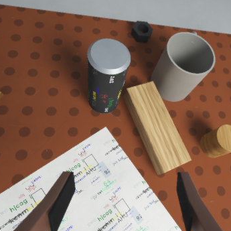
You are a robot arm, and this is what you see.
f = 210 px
**Question:** Is the distance from the camera to the nut at pixel (143, 29) greater than the distance to the cylinder at pixel (221, 141)? Answer in JSON.
**Answer:** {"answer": true}

**Question:** When you look at this photo, can you tell me which of the two, pixel (5, 161) or the mug at pixel (187, 58), is positioned farther away from the camera that took it? Answer in JSON.
**Answer:** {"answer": "mug at pixel (187, 58)"}

**Question:** What is the true 3D distance from the can at pixel (106, 74) to the nut at pixel (143, 29), in millimeters? Roughly is fine. Answer in JSON.
**Answer:** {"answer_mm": 248}

**Question:** The block at pixel (156, 127) vs the can at pixel (106, 74): is the first one farther from the camera? Answer in JSON.
**Answer:** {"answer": true}

**Question:** In terms of distance from the camera, does pixel (204, 8) exceed pixel (49, 39)? Answer in JSON.
**Answer:** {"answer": true}

**Question:** How far is it from the mug at pixel (187, 58) over to the cylinder at pixel (221, 141), in millimeters? Roughly is fine. Answer in JSON.
**Answer:** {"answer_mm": 172}

**Question:** Pixel (89, 226) or pixel (56, 95), farther from camera? Answer in JSON.
**Answer:** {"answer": "pixel (56, 95)"}

